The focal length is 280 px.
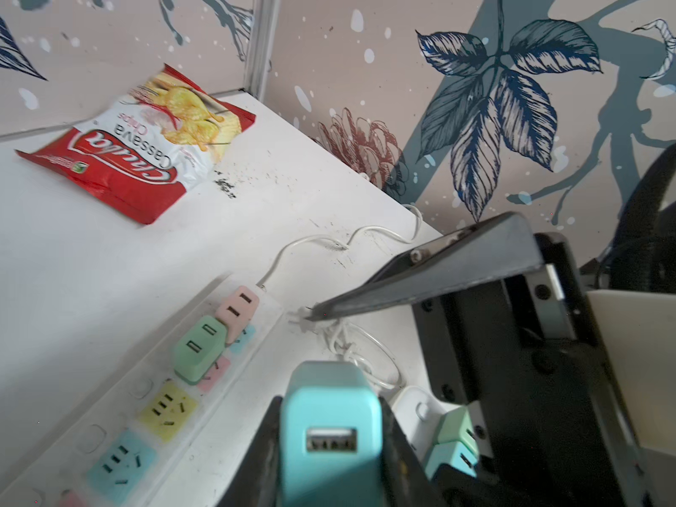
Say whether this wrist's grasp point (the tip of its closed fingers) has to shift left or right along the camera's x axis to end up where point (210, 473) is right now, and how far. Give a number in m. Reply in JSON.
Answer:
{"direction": "left", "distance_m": 0.108}

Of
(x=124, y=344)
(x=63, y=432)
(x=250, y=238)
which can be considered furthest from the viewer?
(x=250, y=238)

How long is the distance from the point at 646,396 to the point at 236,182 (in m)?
0.50

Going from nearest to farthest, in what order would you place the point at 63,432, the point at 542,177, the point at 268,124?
the point at 63,432 → the point at 542,177 → the point at 268,124

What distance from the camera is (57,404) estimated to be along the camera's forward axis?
0.778 ft

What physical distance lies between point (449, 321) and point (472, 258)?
52mm

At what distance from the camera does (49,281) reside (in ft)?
0.95

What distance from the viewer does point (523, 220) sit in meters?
0.10

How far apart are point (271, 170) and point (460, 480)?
0.51 m

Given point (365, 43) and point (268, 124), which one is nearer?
point (365, 43)

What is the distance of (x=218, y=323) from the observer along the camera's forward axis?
0.836 ft

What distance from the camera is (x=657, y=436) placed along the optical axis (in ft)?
0.33

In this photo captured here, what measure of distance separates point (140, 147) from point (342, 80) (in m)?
0.43

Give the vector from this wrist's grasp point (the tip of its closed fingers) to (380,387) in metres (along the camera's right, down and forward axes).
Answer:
(0.056, 0.106, 0.264)

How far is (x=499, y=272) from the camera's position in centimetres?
9.9

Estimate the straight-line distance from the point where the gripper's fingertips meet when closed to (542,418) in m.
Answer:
0.08

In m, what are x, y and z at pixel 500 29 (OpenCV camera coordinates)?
(0.258, -0.335, 0.456)

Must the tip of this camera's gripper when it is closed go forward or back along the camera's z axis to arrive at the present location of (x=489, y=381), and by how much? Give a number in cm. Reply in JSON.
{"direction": "forward", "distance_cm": 3.6}

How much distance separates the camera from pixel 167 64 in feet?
1.76

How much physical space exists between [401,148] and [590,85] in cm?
31.3

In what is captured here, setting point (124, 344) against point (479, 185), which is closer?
point (124, 344)

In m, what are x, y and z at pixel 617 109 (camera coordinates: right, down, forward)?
(0.424, -0.205, 0.444)

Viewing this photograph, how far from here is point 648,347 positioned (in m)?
0.10

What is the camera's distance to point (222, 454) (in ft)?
0.86

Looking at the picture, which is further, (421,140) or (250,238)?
(421,140)

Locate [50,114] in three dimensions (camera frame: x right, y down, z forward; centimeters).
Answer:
(-45.2, -20.4, 42.6)

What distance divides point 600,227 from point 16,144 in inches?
36.92
